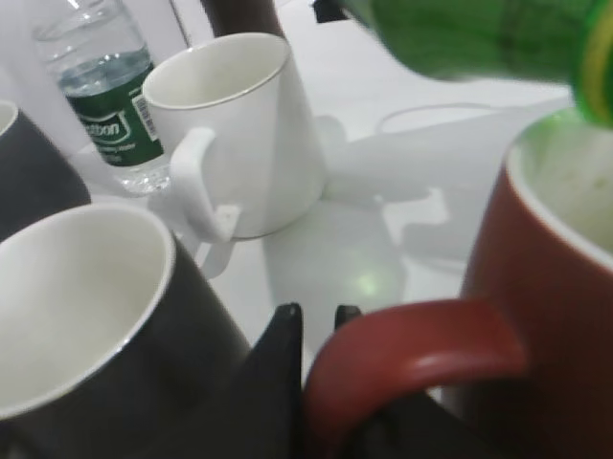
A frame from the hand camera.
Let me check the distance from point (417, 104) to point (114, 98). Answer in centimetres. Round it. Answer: 20 centimetres
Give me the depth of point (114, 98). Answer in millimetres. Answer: 279 millimetres
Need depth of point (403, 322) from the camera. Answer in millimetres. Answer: 71 millimetres
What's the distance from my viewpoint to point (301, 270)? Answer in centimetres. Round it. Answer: 25 centimetres
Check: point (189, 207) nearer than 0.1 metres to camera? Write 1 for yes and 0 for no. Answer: 0
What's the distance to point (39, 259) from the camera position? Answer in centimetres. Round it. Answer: 18 centimetres
